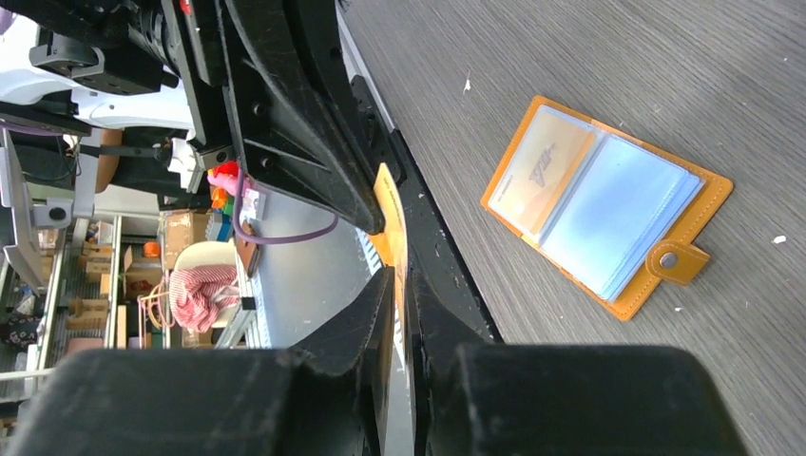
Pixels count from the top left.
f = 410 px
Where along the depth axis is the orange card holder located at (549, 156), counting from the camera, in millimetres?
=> roughly 316 mm
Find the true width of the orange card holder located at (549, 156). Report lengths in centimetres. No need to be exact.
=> roughly 10 cm
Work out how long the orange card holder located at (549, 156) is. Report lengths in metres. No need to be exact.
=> roughly 0.17 m
